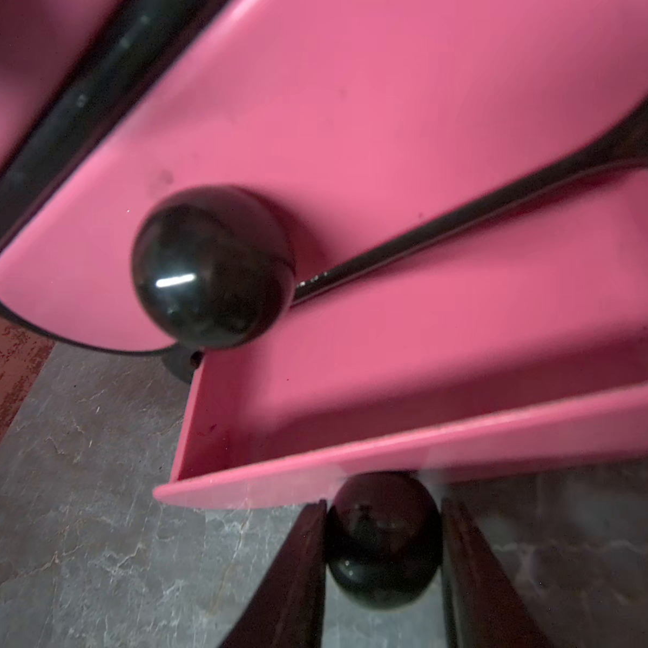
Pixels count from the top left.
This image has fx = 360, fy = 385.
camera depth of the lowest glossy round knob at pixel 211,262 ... 6.5 centimetres
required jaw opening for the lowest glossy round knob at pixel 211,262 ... 2.9 centimetres
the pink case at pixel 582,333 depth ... 10.8 centimetres
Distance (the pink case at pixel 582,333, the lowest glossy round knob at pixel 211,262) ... 10.1 centimetres
